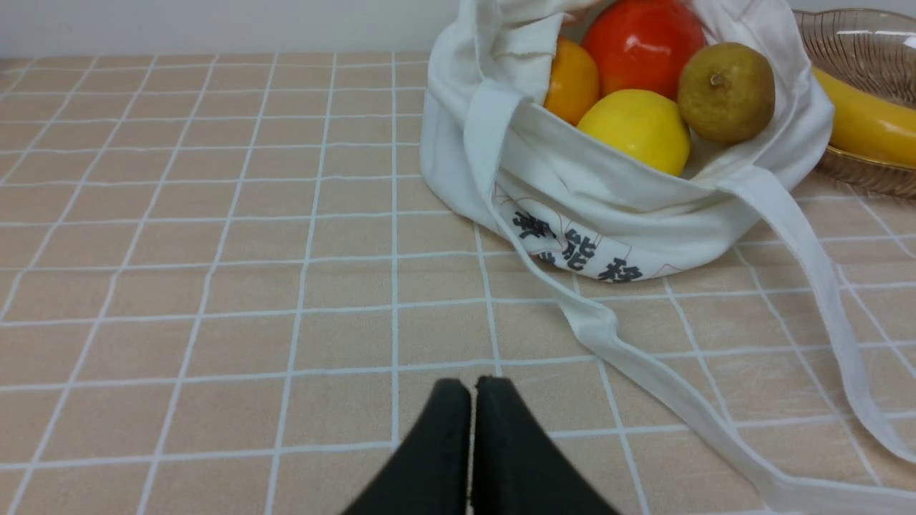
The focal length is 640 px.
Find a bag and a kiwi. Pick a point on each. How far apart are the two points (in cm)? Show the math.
Bag: pixel (592, 213), depth ≈ 32.8 cm
Kiwi: pixel (726, 86), depth ≈ 33.1 cm
Offset across the image ≈ 9.4 cm
Depth offset = 33.1 − 32.8 = 0.3 cm
Distance = √(offset across the image² + depth offset²) = √(9.4² + 0.3²) = 9.4 cm
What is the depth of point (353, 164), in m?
0.430
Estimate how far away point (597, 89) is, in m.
0.390
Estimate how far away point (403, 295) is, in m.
0.340
